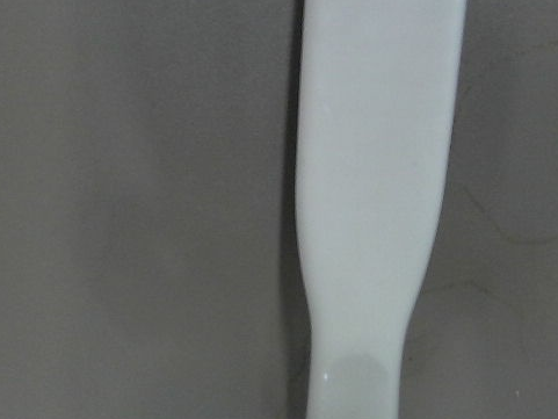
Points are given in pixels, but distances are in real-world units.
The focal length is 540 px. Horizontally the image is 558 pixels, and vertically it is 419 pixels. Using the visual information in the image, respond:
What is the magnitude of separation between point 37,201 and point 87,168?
0.85 inches

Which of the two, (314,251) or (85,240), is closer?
(314,251)

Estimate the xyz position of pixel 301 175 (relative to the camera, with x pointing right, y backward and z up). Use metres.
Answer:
(0.007, -0.170, 0.011)

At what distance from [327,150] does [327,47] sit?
1.24 inches

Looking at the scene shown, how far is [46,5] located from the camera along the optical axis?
0.600 feet

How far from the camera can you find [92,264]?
0.20 meters

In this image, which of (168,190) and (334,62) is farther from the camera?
(168,190)

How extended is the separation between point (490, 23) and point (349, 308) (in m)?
0.11

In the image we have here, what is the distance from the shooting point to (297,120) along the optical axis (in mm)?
185

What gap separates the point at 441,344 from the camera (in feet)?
0.64

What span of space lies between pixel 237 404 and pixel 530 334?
11.2 cm

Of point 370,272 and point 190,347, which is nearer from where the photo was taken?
point 370,272

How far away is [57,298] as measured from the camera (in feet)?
0.65

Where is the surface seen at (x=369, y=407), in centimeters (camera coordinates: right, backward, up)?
(2.9, -17.0, -6.3)

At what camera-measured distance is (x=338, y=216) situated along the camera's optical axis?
0.17m

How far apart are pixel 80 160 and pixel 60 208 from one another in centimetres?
1.9

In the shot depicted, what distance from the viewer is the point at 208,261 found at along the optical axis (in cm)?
19.4

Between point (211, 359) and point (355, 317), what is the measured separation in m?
0.06

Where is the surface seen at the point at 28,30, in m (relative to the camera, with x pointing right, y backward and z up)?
(-0.084, -0.185, 0.060)

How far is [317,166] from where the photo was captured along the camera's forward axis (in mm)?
167

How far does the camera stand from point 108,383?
7.97 inches
